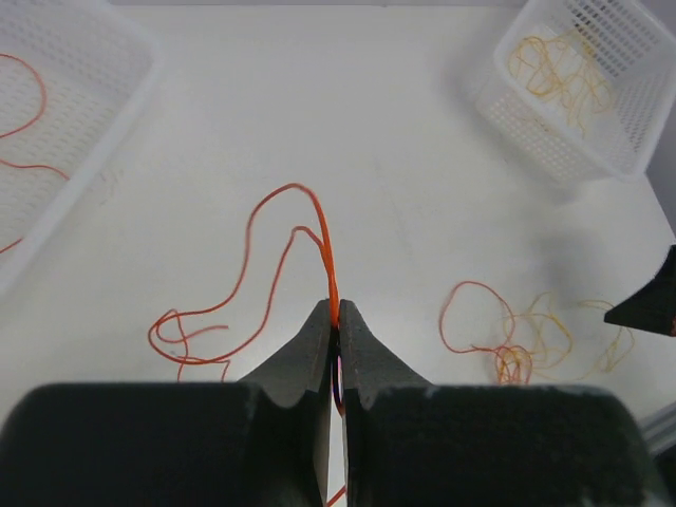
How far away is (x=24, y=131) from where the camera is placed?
441 mm

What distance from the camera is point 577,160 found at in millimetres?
559

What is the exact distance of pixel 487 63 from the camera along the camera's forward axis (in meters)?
0.675

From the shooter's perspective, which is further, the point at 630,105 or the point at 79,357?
the point at 630,105

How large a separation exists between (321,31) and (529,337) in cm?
52.3

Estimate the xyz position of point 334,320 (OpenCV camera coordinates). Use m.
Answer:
(0.002, 0.017, 0.121)

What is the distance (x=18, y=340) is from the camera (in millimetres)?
397

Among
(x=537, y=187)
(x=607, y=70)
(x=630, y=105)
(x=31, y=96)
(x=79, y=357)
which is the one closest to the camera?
(x=79, y=357)

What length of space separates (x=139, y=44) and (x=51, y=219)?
19.5cm

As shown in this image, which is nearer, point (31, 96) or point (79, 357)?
point (79, 357)

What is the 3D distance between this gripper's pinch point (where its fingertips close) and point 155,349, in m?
0.334

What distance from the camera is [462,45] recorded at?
2.202 ft

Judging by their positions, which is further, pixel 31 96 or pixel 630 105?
pixel 630 105

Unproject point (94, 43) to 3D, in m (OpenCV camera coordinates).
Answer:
(-0.237, -0.226, 0.423)

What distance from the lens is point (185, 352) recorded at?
433mm

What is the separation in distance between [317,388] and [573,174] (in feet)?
2.149

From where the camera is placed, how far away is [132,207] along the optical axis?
1.503ft

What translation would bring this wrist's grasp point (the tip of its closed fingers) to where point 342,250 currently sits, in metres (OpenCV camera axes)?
(0.021, -0.032, 0.361)

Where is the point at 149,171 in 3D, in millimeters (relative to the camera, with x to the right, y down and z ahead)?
(-203, -105, 474)

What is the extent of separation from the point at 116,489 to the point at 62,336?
45.5 cm

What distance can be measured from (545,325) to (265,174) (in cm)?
42.4

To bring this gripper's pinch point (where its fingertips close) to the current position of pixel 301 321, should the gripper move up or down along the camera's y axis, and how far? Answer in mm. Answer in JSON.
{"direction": "down", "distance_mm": 50}

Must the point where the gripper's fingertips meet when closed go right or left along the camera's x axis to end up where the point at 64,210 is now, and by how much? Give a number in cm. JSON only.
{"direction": "left", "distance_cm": 21.2}

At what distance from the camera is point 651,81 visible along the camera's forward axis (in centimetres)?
67.5

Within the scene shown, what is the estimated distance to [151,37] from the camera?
1.317 feet

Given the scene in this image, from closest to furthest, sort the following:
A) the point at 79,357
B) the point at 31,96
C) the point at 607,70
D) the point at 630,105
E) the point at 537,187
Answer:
the point at 79,357, the point at 31,96, the point at 537,187, the point at 630,105, the point at 607,70

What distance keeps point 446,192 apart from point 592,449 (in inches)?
22.86
